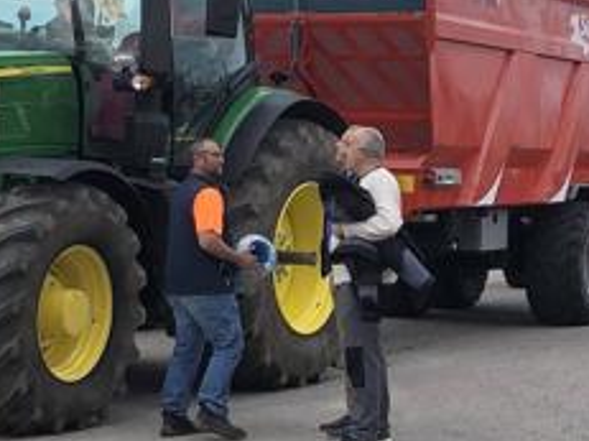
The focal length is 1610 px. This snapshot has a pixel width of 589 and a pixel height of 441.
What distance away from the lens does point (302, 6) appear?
12.9 m

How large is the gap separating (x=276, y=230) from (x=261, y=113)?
80 centimetres

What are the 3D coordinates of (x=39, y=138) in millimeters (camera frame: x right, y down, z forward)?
(-1476, -479, 9570)

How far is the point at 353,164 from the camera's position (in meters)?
8.76

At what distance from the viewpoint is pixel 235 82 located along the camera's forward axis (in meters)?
10.8

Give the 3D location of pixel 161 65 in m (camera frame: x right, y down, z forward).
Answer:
(-0.79, -0.93, 9.77)

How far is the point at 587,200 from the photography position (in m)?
15.9

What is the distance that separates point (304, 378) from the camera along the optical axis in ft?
35.3

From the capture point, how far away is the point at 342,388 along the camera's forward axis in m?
10.7

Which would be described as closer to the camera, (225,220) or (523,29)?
(225,220)

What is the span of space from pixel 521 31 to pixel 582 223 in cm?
224

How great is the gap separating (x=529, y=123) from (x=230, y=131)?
4514mm

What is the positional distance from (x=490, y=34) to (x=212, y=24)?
167 inches

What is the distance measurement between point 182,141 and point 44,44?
3.37 feet

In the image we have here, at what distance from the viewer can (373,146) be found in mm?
8758

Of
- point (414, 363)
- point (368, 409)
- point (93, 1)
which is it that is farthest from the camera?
point (414, 363)

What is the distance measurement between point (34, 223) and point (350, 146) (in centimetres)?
171

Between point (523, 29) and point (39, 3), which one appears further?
point (523, 29)

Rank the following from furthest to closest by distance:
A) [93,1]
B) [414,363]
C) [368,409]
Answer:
[414,363], [93,1], [368,409]

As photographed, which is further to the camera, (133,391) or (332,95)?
(332,95)

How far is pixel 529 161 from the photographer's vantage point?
14.4 m

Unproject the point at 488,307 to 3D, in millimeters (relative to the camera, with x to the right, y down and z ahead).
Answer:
(2070, 931, 17208)

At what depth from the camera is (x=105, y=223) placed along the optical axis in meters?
9.03
